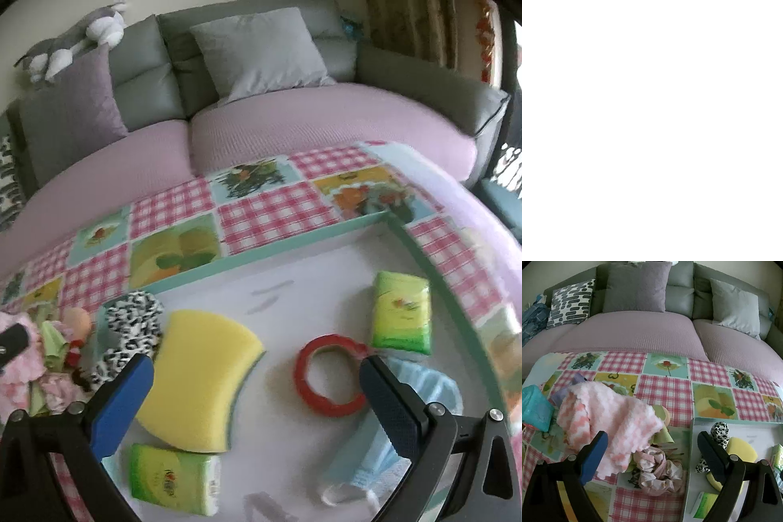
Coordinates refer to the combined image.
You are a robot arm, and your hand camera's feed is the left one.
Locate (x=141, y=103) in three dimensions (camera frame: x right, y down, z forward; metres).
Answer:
(-0.413, -0.568, 0.672)

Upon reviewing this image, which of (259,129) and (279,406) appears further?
(259,129)

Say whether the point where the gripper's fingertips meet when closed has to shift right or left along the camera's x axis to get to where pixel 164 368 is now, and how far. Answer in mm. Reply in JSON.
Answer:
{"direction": "left", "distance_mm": 63}

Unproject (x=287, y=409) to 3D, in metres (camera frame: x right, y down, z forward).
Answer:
(0.019, 0.101, 0.147)

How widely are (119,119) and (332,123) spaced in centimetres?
64.3

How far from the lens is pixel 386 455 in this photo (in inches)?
3.57

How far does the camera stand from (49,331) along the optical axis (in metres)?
0.159

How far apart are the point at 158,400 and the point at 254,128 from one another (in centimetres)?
51.2

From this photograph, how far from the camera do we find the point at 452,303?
14.9 centimetres

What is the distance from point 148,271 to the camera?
0.255 m

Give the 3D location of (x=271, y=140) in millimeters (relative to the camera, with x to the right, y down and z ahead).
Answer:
(23, -229, 429)

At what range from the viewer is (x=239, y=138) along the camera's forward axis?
18.11 inches

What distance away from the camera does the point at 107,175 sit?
0.474 meters

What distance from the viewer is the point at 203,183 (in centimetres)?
34.0

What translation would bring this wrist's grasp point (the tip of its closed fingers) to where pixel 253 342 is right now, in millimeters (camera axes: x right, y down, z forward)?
(-2, 7, 34)

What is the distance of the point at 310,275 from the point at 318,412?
114 mm

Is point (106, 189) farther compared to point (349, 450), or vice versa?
point (106, 189)

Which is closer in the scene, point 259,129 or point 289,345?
point 289,345

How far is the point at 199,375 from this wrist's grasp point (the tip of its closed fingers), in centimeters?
4.9

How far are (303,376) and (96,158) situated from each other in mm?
789

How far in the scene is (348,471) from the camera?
0.313 ft

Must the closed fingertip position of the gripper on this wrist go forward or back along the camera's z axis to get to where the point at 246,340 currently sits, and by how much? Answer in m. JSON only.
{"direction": "forward", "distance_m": 0.033}

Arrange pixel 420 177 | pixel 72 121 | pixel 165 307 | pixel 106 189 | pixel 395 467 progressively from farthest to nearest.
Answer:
pixel 72 121 > pixel 106 189 > pixel 420 177 > pixel 165 307 > pixel 395 467

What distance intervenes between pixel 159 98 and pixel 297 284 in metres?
0.862

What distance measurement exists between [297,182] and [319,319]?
0.626 feet

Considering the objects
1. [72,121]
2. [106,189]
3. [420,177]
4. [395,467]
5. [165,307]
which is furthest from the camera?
[72,121]

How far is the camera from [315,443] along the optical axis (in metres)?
0.128
